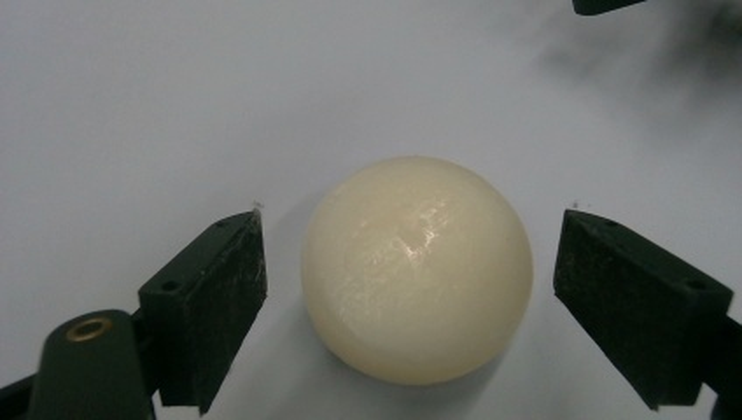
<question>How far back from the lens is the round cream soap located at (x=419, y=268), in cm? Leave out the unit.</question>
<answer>9.9</answer>
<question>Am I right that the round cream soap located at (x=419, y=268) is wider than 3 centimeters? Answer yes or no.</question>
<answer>yes</answer>
